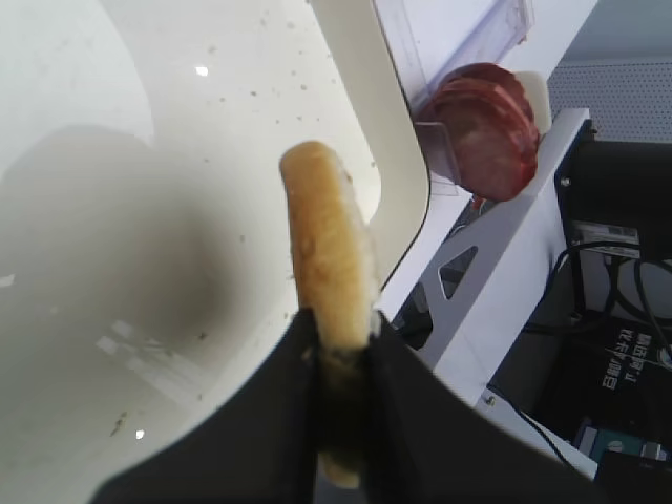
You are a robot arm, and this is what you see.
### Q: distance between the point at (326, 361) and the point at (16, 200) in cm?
10.0 cm

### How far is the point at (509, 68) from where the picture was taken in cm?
37.0 cm

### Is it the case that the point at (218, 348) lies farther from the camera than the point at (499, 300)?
no

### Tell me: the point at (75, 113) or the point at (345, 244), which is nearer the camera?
the point at (345, 244)

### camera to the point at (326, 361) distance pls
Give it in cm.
9.9 cm

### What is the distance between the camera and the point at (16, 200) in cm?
14.0 cm

